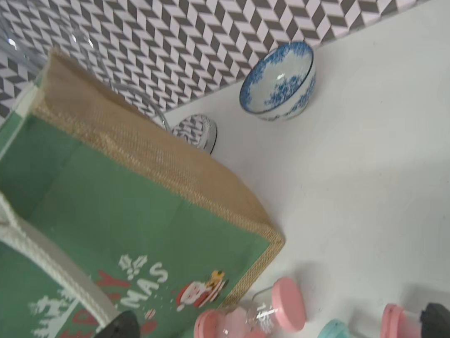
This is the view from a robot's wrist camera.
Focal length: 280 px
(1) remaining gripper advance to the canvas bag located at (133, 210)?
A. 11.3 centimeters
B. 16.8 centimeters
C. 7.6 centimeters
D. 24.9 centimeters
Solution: A
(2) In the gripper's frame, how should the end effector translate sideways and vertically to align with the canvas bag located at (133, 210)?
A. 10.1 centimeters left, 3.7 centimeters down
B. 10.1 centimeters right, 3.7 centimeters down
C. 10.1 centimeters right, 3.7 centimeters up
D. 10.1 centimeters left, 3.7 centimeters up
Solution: A
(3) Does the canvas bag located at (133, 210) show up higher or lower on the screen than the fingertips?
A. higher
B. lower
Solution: A
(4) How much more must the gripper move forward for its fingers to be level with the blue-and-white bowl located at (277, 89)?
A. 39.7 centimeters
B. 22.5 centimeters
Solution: A
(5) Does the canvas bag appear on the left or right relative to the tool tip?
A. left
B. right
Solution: A
